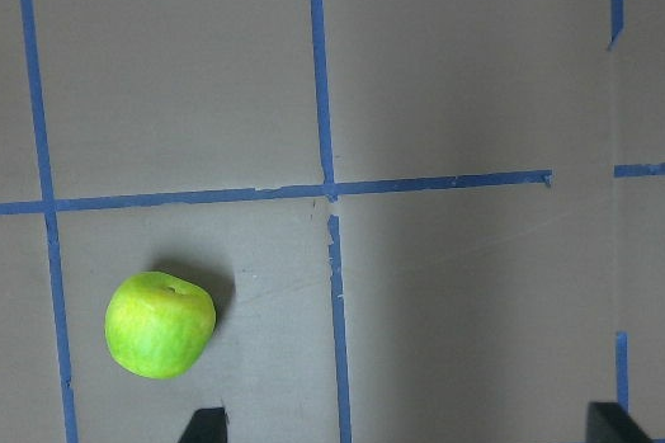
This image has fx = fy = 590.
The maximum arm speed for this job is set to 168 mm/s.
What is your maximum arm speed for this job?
My maximum arm speed is 168 mm/s.
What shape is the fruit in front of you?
It is roughly round.
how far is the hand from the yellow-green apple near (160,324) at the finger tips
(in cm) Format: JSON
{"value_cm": 31.7}
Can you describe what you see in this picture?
A green apple sits on a grey surface marked with strips of blue tape, and dark gripper tips show at the bottom edge.
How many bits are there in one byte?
There are eight bits in one byte.
